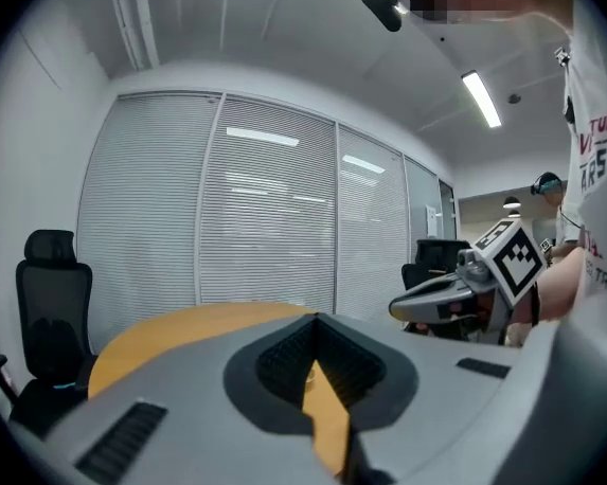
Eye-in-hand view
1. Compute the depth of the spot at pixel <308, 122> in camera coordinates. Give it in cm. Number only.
114.4
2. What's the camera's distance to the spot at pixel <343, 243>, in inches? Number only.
50.3
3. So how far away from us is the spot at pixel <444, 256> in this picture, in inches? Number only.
23.2
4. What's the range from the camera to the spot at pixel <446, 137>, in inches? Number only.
83.6
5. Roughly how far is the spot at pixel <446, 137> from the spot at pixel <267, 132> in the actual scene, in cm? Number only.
354.4
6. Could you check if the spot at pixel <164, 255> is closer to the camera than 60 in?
yes
